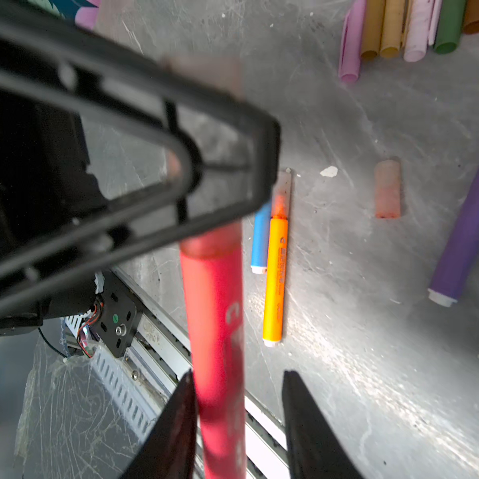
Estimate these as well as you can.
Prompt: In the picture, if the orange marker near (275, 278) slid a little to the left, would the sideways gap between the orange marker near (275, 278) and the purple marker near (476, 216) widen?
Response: yes

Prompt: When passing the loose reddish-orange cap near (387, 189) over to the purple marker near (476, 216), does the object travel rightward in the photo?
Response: yes

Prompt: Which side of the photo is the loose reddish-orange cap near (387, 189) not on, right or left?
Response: left

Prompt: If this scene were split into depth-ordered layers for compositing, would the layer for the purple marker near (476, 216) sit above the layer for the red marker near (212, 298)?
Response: no

